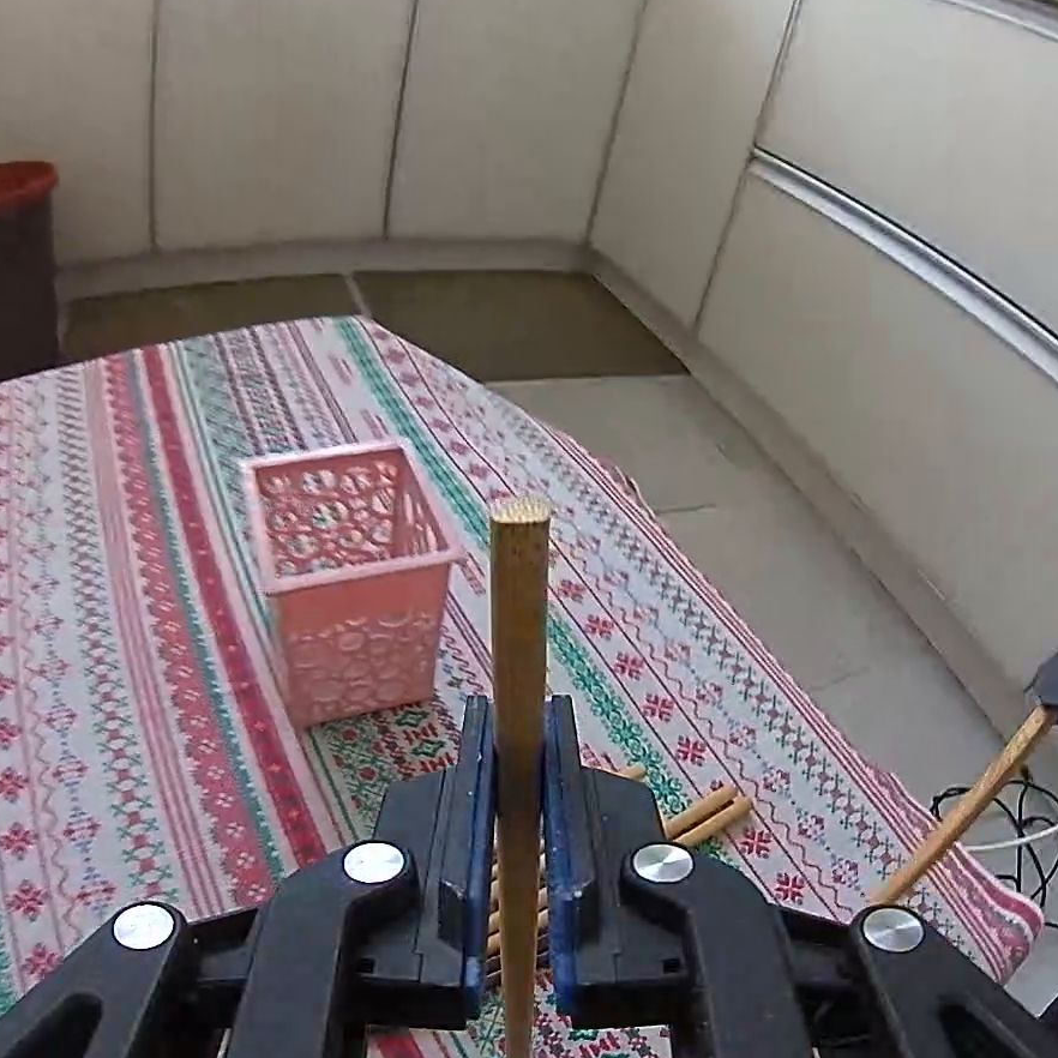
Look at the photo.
<question>Looking at the picture, what's the actual width of the pink basket? (Unit: cm) Return JSON.</question>
<answer>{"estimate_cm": 7.5}</answer>
<question>Next: overall length of the pink basket. (Unit: cm) Return JSON.</question>
<answer>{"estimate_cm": 11.9}</answer>
